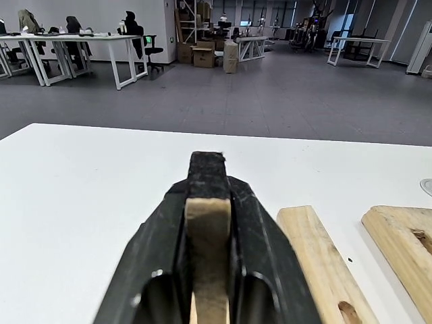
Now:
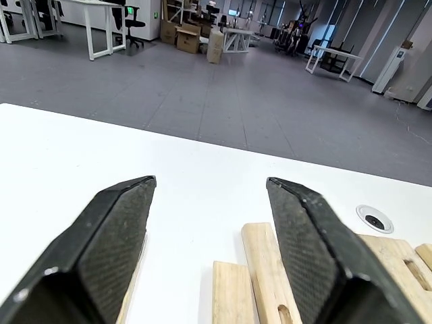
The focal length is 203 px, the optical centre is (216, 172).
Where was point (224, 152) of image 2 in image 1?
[248, 140]
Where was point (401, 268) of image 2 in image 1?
out of view
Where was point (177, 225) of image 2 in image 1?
hidden
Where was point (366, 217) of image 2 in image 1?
out of view
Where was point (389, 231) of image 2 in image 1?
out of view
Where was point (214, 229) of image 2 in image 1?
hidden
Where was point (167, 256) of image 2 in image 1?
hidden
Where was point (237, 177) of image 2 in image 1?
[265, 163]
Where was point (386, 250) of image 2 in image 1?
out of view
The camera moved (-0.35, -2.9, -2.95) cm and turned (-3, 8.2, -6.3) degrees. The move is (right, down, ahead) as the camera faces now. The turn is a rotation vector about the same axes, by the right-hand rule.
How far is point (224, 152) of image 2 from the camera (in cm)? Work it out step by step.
Same point in image 1: (248, 140)
Lens distortion: small
With the camera's turn undone = (248, 140) rotated by (3, -8.2, 6.3) degrees = (223, 132)
Disparity in y = 132 - 152 = -20 px
Pixels from centre = 132 - 172 = -40 px
Depth = (focal length * move down - pixels from centre * move ahead) / disparity = (203 * (-2.9) - (-40) * (-2.95)) / (-20) = (-588.7 - 118) / (-20) = -706.7 / (-20) = 35.3 cm
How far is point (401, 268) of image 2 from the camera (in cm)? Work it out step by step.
Same point in image 1: out of view, so can't triangulate
Depth by eye: about 21.4 cm
